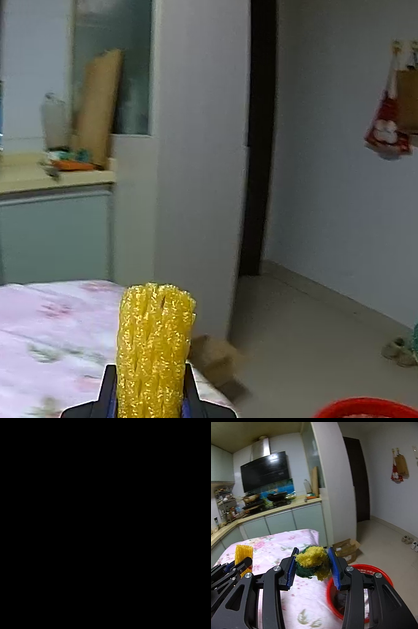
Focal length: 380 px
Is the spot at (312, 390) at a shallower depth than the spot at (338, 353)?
Yes
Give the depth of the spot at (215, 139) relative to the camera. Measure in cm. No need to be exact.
Approx. 108 centimetres
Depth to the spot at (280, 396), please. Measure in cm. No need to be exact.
Approx. 129 centimetres
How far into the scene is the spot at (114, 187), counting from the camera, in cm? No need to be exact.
Approx. 119 centimetres
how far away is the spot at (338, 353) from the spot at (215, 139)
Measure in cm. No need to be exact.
Approx. 119 centimetres
